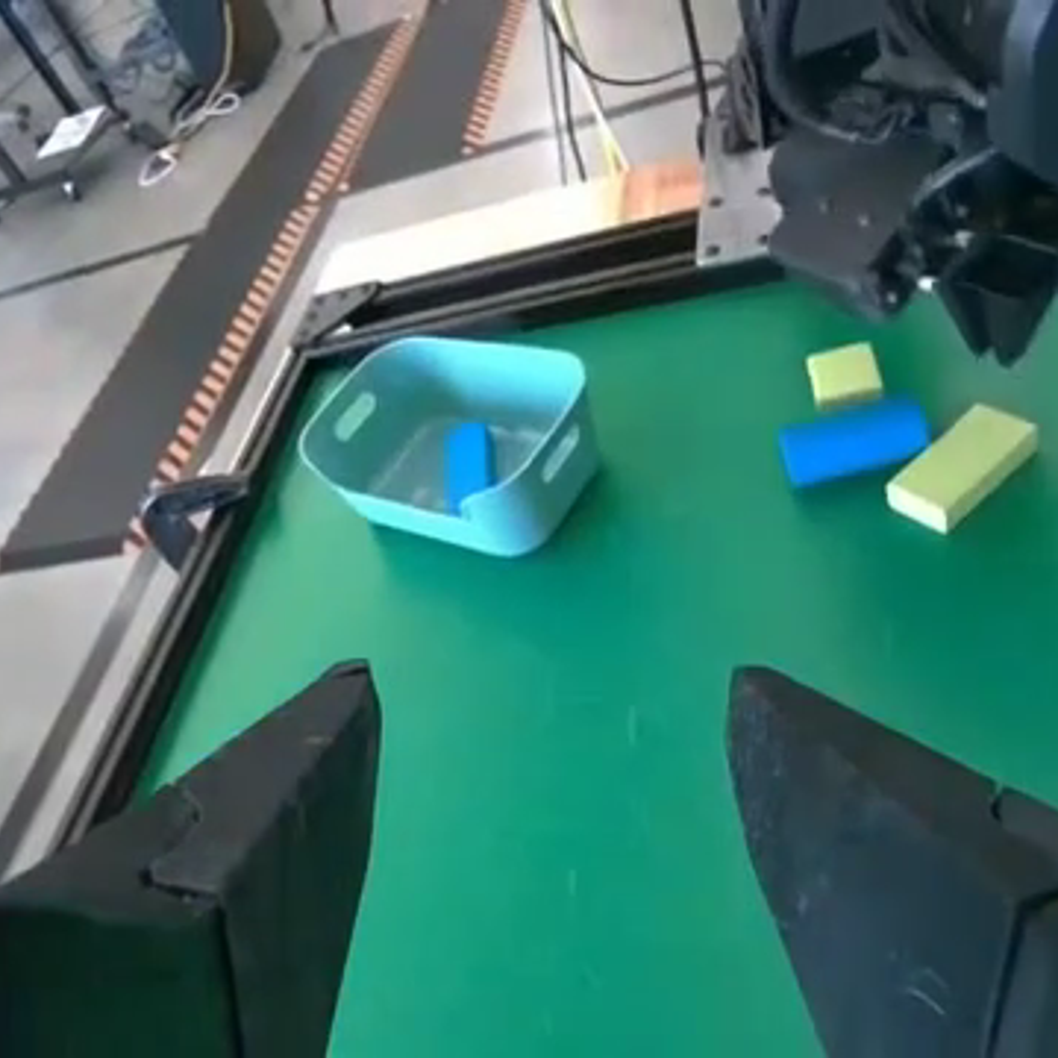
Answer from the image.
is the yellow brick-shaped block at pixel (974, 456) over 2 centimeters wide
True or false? true
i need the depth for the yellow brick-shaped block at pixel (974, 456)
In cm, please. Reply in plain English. 41.4 centimeters.
